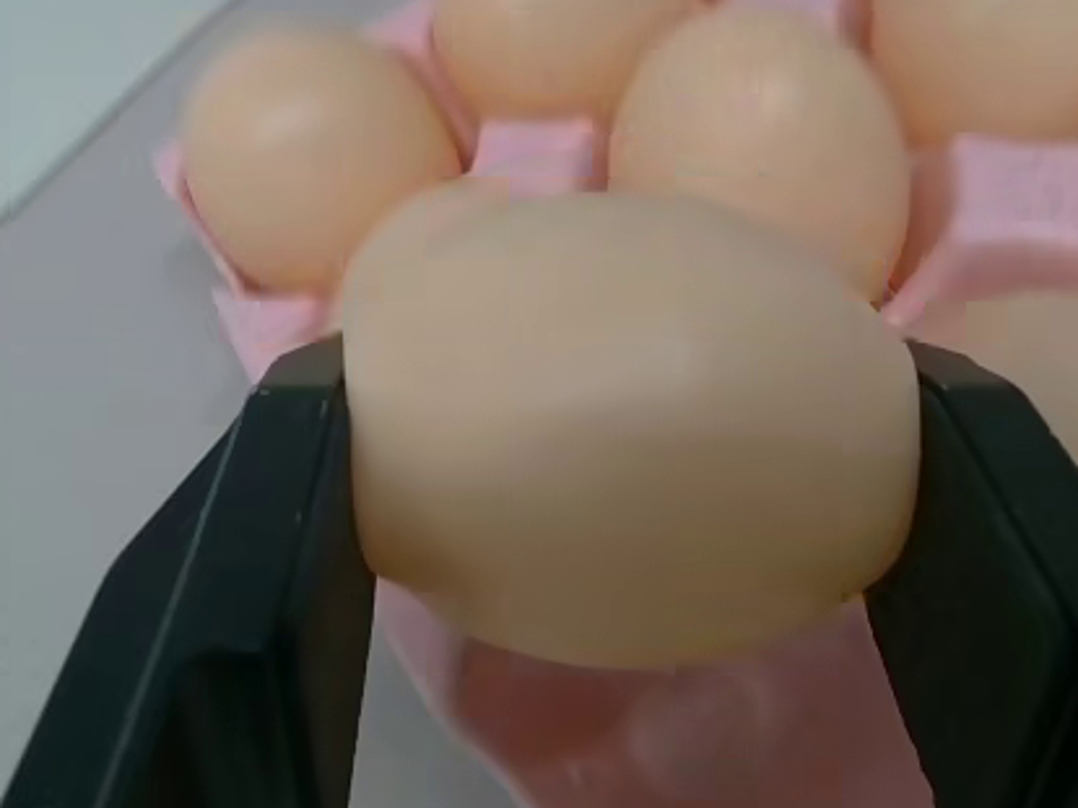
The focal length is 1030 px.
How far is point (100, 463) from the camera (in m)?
0.160
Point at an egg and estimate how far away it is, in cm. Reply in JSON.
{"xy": [624, 429], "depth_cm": 7.3}
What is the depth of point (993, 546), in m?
0.069
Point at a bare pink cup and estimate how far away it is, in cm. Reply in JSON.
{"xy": [718, 754], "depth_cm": 10.0}
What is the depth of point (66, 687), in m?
0.062
